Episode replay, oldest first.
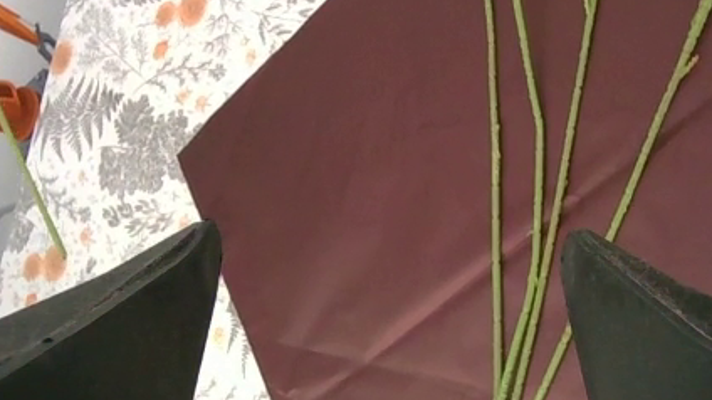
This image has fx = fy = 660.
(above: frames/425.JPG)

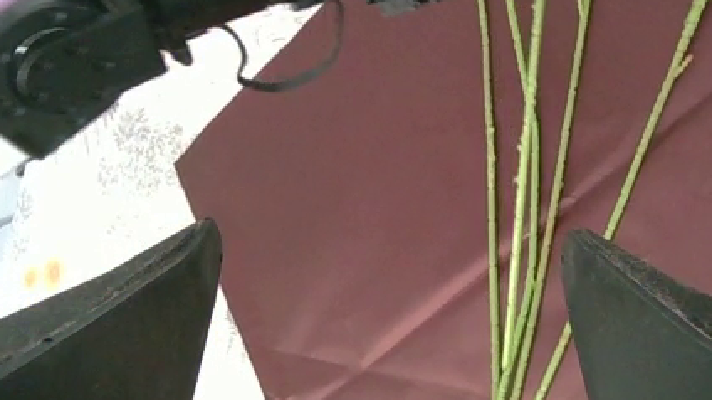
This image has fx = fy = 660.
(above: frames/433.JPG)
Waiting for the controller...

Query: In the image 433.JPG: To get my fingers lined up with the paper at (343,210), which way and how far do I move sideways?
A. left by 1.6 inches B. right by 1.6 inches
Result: A
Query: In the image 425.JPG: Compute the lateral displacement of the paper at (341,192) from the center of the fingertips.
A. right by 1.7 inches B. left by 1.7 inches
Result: B
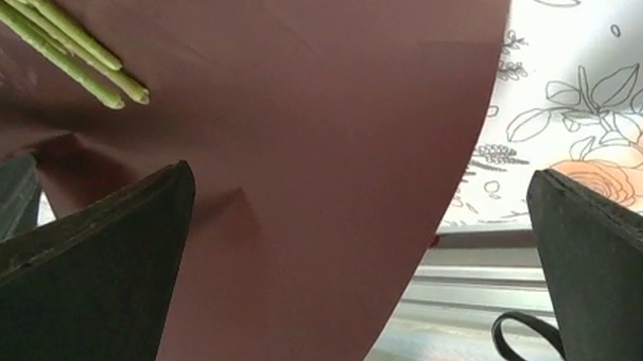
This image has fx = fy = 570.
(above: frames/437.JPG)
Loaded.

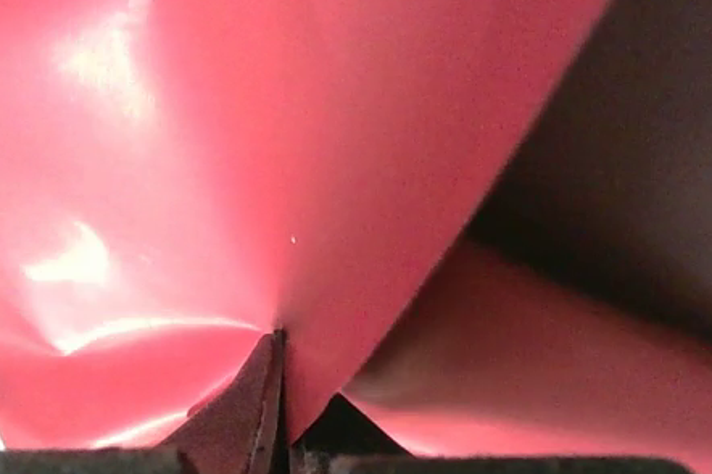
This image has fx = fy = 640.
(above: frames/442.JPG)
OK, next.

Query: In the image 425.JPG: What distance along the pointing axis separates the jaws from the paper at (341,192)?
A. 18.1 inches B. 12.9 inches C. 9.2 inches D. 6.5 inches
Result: C
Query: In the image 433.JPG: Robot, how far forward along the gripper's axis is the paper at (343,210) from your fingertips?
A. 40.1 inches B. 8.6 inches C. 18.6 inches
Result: B
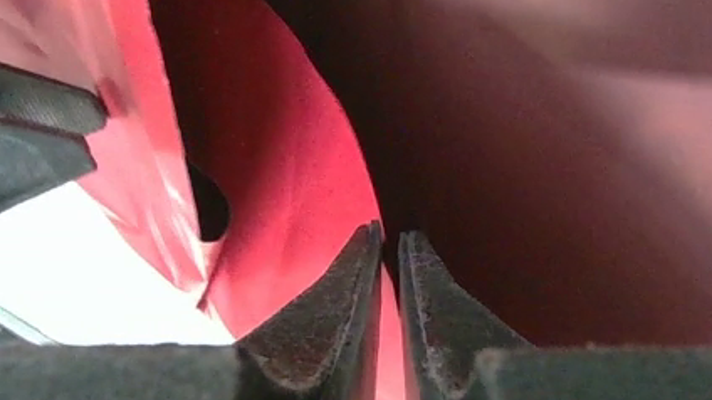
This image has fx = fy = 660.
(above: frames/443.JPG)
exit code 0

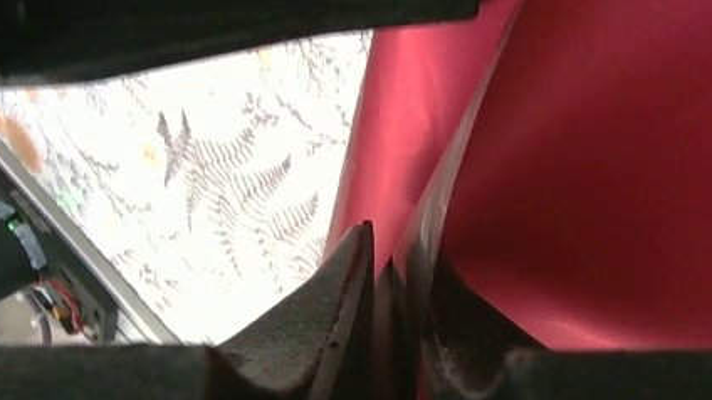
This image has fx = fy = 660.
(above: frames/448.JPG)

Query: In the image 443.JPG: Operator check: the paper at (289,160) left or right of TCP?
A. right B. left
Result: B
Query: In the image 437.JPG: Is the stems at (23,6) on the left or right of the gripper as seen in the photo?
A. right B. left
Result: B
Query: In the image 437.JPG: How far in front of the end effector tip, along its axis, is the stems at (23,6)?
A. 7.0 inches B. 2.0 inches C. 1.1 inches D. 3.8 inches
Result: D
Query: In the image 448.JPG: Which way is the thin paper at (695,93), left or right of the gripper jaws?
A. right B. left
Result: A
